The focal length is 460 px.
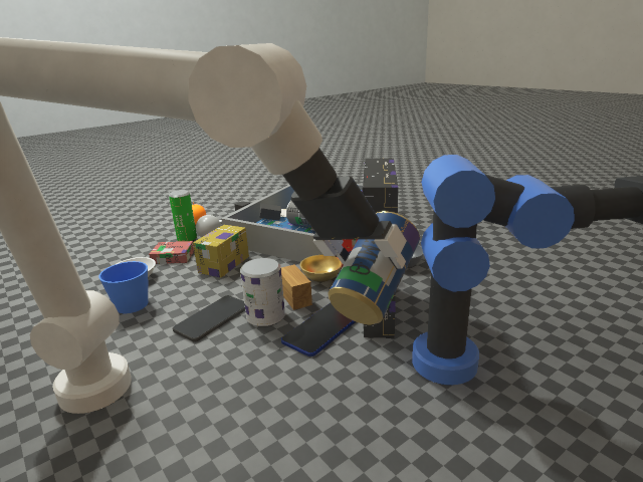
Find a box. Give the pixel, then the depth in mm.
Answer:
(172, 252), 1103 mm

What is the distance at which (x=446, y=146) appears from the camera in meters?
2.129

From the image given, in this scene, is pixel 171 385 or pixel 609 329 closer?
pixel 171 385

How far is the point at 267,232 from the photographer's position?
3.628 ft

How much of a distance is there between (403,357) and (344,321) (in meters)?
0.135

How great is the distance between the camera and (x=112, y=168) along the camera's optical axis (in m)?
2.020

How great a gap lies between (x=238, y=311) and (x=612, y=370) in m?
0.637

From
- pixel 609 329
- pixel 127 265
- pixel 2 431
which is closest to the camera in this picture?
pixel 2 431

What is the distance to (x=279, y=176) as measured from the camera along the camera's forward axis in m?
1.783

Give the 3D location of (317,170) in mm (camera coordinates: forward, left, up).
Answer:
(432, 3, 67)

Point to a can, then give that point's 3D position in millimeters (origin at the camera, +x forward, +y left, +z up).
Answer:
(183, 215), at (1189, 359, 67)

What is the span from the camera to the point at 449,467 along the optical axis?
0.557 m

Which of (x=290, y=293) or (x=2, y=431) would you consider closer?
(x=2, y=431)

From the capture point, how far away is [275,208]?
122.3cm

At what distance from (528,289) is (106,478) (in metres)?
0.800

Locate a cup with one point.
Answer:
(127, 290)

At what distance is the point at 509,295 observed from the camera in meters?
0.910

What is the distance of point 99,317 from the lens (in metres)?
0.658

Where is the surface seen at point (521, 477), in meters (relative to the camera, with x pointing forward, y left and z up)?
(0.541, -0.237, -0.280)

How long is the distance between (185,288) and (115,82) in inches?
25.11
